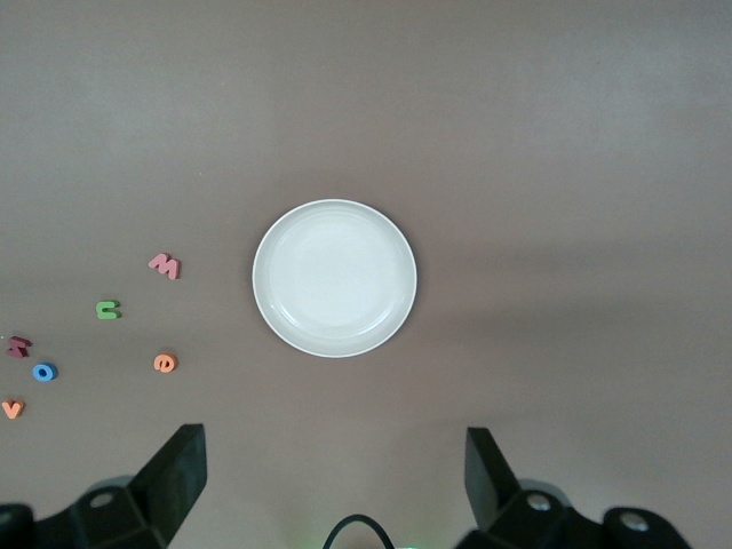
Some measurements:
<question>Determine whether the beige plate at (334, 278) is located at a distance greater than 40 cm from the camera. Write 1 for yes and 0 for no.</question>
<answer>1</answer>
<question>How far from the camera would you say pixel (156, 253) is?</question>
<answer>54.7 cm.</answer>
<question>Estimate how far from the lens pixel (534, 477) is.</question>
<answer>63.7 cm.</answer>
